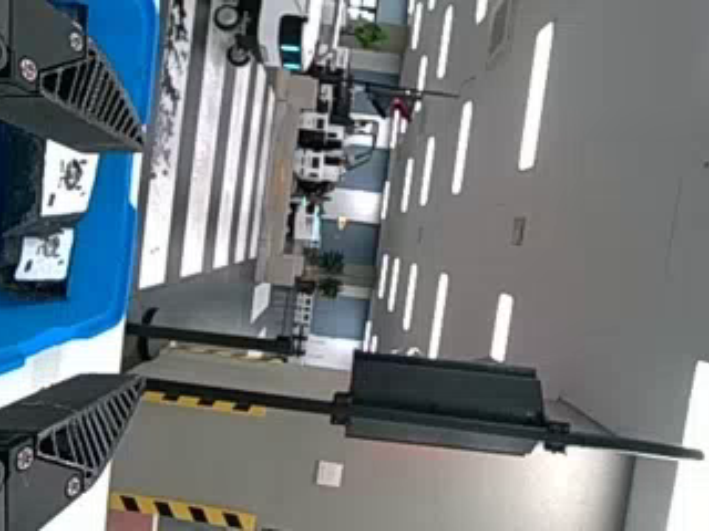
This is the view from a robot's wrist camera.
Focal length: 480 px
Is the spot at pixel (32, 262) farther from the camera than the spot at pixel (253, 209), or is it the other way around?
the spot at pixel (253, 209)
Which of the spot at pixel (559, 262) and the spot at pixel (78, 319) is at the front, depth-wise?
the spot at pixel (78, 319)
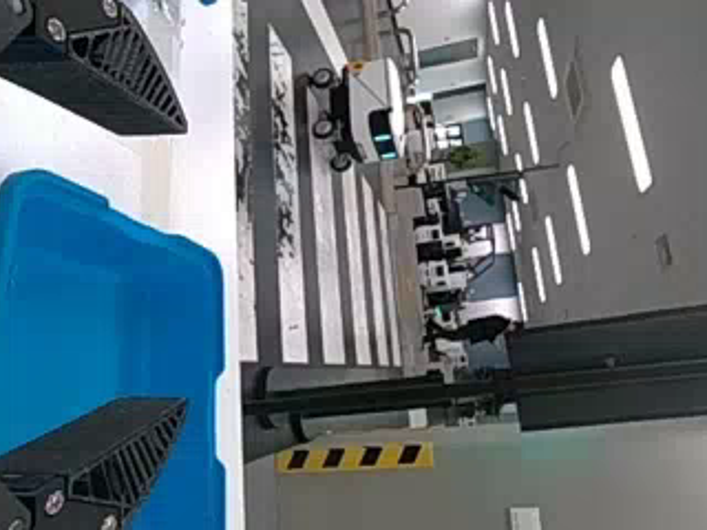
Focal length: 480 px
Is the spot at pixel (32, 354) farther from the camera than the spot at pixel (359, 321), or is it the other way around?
the spot at pixel (359, 321)
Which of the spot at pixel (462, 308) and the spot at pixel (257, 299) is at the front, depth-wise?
the spot at pixel (257, 299)
